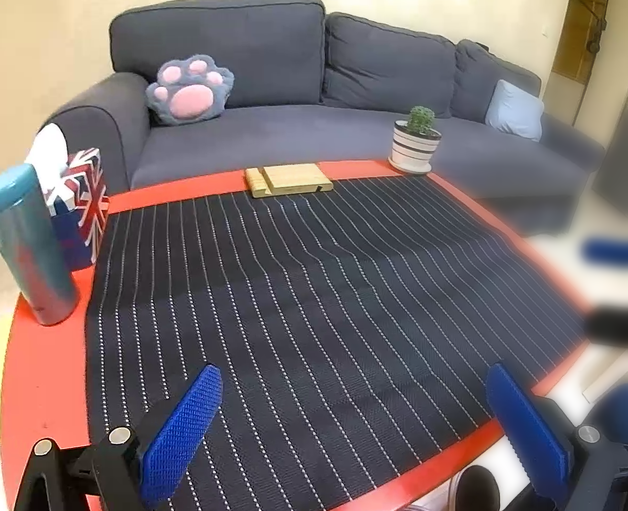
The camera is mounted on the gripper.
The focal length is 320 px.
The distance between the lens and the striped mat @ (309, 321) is 30.0 centimetres.
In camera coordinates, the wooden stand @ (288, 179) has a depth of 49.9 centimetres.
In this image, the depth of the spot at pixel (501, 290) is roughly 35.7 centimetres.
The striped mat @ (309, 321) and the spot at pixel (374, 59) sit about 118.7 centimetres from each other.
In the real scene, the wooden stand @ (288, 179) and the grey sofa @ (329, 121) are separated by 56.9 centimetres, point to point.
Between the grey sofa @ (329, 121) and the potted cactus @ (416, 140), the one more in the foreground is the potted cactus.
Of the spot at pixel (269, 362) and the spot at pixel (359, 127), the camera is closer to the spot at pixel (269, 362).
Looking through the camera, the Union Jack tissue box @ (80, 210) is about 30.1 centimetres away.
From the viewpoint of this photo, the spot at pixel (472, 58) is 119.5 centimetres away.
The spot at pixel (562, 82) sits 238.2 centimetres from the camera.
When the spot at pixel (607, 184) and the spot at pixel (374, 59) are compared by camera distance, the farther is the spot at pixel (607, 184).
